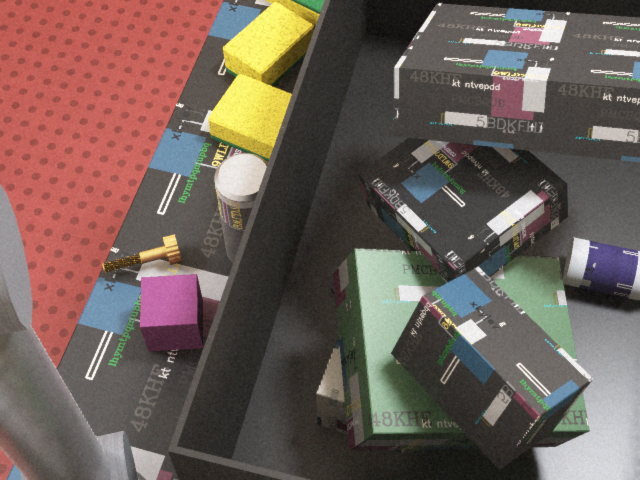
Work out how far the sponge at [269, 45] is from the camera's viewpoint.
1169 mm
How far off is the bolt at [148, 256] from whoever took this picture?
1057 mm
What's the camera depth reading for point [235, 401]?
925 mm
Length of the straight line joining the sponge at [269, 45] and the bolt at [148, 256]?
279 mm
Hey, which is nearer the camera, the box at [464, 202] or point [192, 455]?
point [192, 455]
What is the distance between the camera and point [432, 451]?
967 mm
